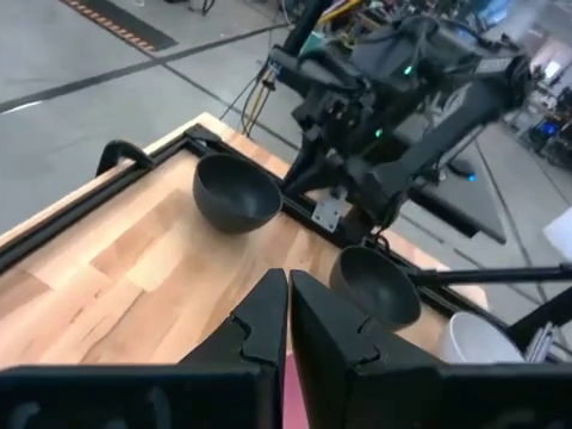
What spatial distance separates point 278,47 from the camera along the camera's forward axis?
1.03 m

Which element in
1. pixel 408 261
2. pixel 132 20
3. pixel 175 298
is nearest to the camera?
pixel 175 298

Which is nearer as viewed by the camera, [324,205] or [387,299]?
[387,299]

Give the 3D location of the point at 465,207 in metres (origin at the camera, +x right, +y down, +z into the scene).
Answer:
(0.465, -0.017, 1.049)

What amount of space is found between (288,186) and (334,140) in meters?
0.08

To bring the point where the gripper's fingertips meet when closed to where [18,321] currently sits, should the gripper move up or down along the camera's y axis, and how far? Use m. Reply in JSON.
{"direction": "down", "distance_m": 0.089}

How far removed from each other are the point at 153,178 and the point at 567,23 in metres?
5.45

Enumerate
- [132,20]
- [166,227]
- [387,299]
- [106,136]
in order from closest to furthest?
[166,227] → [387,299] → [106,136] → [132,20]

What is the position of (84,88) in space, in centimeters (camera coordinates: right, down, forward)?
(-118.4, -73.7, 216.0)

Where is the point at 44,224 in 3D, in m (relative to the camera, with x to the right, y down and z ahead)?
(-0.295, 0.012, 0.445)

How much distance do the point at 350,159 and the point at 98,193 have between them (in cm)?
35.2

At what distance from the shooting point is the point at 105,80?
2338 mm

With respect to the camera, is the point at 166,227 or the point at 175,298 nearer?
the point at 175,298

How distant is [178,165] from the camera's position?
68.6 cm

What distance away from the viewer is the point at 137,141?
6.725 ft

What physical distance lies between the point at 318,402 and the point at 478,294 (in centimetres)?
88.1

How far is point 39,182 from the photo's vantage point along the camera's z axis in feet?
5.01

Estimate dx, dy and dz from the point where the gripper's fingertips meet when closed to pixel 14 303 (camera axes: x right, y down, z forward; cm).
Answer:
(-28.5, 7.3, 26.7)

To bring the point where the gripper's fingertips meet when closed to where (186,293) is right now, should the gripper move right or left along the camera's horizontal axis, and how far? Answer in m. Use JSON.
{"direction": "left", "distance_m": 0.132}

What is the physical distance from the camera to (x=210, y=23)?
4.08 metres

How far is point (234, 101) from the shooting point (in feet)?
9.69

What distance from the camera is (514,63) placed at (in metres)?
0.56

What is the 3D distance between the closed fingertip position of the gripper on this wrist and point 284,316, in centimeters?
3.4

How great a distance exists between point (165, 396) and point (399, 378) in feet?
0.08

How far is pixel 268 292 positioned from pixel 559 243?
4.53 m

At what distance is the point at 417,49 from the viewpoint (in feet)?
1.42
